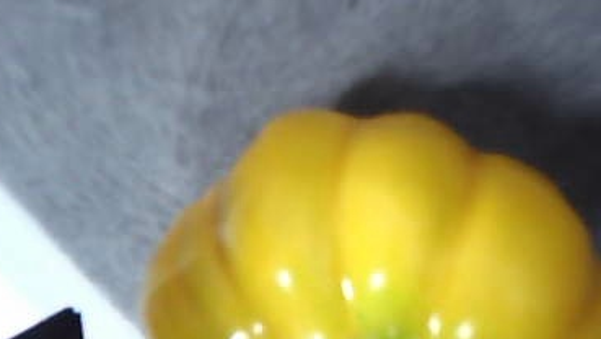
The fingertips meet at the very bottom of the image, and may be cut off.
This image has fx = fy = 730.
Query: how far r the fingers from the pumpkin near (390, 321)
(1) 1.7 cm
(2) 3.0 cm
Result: (2) 3.0 cm
